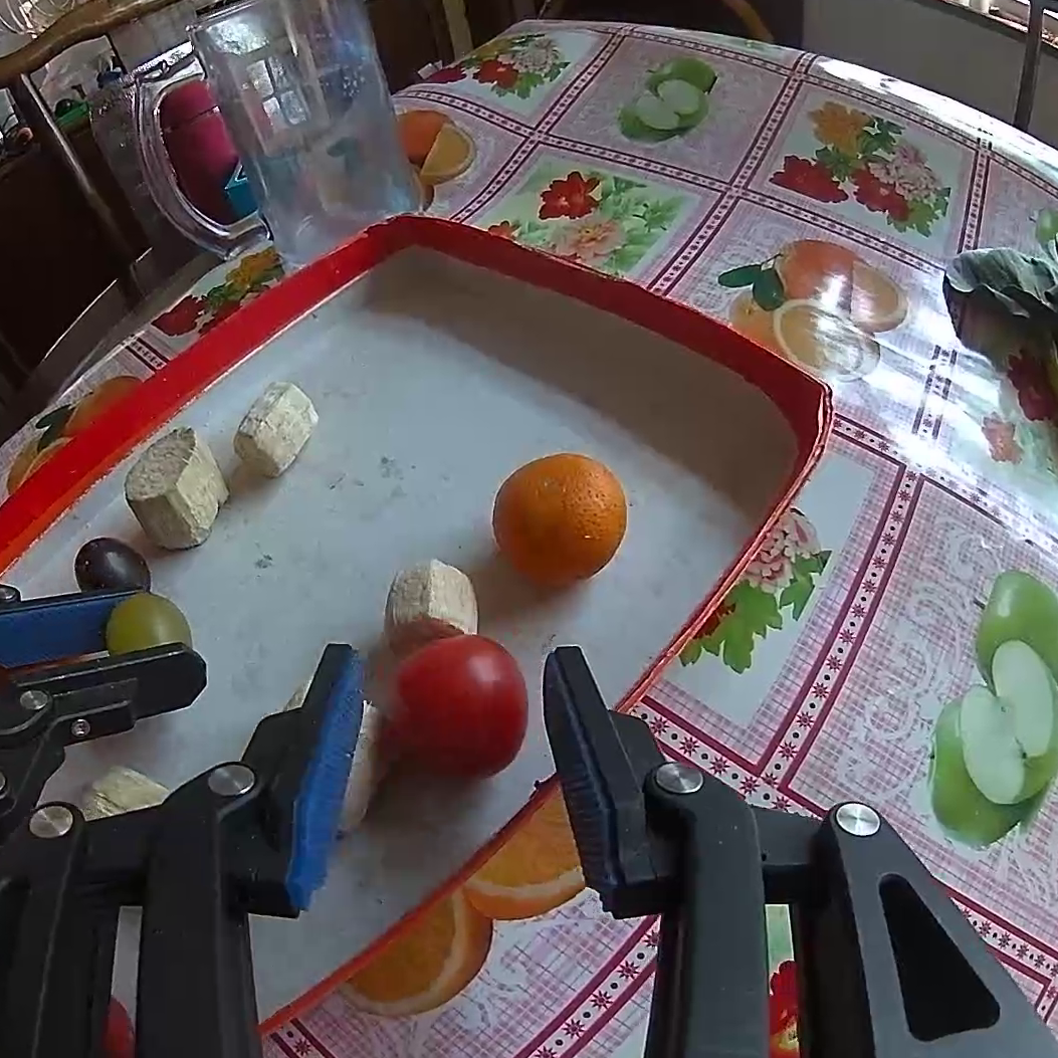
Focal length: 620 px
From the camera's view, is it untrue that the dark purple fruit at pixel (108,562) is not to the left of the orange at pixel (561,516)?
(A) no
(B) yes
(B)
If this scene were split into depth-ordered layers for compositing, would the layer for the red tomato at pixel (460,702) sit above the layer for the dark purple fruit at pixel (108,562)?
(A) yes
(B) no
(A)
Rotate the picture 90 degrees clockwise: which edge, top or bottom, is the dark purple fruit at pixel (108,562) now closer to?
(A) bottom
(B) top
(B)
